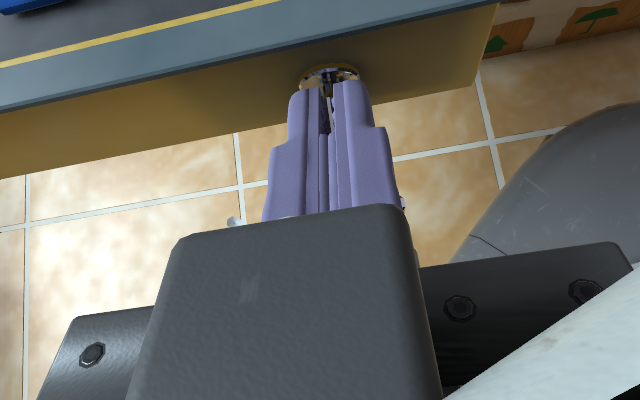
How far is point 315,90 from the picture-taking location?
0.475ft

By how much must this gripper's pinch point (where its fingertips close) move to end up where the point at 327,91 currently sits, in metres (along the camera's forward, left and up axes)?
(0.000, 0.002, 0.010)

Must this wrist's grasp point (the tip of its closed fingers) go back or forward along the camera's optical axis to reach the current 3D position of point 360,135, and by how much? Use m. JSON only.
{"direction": "back", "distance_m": 0.036}

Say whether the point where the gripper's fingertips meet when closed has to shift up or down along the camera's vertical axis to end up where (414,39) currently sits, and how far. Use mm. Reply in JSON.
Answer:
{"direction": "up", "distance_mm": 23}

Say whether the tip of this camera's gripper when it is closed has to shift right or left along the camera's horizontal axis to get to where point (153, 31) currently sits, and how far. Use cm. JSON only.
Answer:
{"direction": "left", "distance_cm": 5.7}

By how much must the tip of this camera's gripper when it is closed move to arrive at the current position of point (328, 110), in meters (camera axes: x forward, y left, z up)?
(-0.011, 0.002, 0.001)

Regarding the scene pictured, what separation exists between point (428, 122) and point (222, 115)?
1.975ft

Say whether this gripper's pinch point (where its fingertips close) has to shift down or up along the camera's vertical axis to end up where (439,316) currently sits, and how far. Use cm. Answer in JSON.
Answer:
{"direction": "down", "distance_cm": 4.5}

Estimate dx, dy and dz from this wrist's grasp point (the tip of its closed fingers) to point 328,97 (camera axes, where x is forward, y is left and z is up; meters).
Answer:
(-0.010, 0.002, 0.005)

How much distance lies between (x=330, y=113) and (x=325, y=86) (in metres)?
0.017

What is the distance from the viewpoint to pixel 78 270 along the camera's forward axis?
0.798 metres

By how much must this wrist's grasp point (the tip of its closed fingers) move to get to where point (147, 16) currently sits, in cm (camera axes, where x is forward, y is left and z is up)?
(4.9, 8.3, 5.5)

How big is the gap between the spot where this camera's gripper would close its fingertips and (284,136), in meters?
0.629

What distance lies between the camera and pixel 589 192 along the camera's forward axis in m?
0.426

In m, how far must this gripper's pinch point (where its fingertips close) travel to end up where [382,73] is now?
0.026

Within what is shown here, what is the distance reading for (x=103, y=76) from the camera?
0.140m

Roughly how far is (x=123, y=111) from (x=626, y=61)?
30.71 inches

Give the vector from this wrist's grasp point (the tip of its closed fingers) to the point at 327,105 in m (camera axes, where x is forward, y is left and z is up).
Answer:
(-0.011, 0.003, 0.003)

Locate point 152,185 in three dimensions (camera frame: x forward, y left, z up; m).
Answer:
(0.804, 0.298, 0.026)

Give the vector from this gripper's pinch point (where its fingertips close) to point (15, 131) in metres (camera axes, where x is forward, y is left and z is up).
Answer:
(0.013, 0.119, -0.002)
